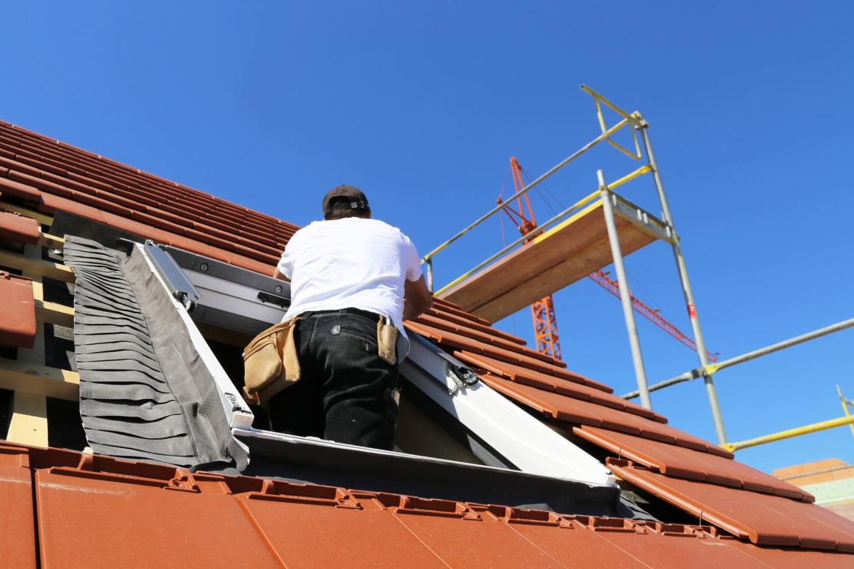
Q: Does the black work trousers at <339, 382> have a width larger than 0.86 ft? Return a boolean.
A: True
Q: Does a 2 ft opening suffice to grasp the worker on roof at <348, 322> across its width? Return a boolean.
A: True
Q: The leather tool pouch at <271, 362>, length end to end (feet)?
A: 1.0 ft
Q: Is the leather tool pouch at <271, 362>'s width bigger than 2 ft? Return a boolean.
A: False
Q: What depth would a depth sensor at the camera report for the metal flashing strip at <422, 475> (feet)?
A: 6.9 ft
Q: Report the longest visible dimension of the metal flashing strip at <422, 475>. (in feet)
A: 3.6 ft
